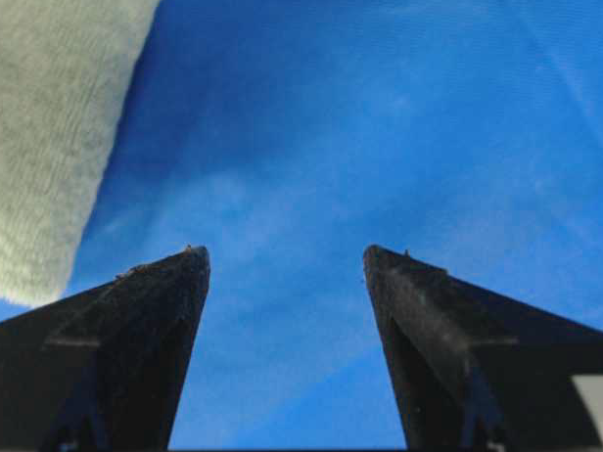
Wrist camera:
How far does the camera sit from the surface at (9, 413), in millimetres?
76 millimetres
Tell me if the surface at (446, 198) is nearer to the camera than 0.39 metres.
Yep
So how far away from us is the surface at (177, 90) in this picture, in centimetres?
26.4 centimetres
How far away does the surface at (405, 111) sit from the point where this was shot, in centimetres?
26.7 centimetres
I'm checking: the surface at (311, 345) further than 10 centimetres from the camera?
Yep
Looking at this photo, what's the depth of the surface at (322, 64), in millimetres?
265 millimetres
